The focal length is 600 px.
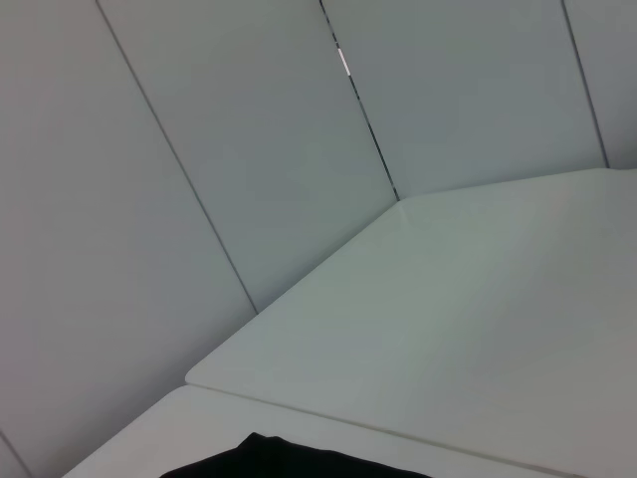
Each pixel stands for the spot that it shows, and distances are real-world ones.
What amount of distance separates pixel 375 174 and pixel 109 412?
628 millimetres

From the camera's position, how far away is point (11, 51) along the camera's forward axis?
76.4cm

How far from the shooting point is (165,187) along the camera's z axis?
2.953ft

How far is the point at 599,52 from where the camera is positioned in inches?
33.38

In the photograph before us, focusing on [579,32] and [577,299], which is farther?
[579,32]

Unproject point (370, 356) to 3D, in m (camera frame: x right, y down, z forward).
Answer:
(0.053, 0.135, 0.704)

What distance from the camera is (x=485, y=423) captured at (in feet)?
1.707

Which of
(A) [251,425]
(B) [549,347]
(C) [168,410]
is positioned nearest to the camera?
(B) [549,347]

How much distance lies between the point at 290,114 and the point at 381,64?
0.607ft

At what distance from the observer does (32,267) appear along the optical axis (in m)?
0.792

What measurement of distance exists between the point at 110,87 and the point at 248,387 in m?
0.454

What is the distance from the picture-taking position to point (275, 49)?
101.1 centimetres

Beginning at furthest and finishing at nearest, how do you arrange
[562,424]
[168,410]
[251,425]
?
[168,410], [251,425], [562,424]

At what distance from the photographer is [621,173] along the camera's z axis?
2.856ft

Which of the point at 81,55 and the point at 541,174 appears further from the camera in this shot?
the point at 541,174

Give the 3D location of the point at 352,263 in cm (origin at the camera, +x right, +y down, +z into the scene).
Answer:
(4.7, 3.8, 100.5)

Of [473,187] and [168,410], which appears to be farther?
[473,187]

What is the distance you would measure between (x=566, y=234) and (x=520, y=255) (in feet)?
0.212

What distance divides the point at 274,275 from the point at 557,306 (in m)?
0.512

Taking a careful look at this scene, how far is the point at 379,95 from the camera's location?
109.7 centimetres

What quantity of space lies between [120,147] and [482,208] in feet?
1.835

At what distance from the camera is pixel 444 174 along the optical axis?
3.640ft

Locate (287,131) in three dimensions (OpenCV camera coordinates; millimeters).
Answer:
(-65, -187, 1035)
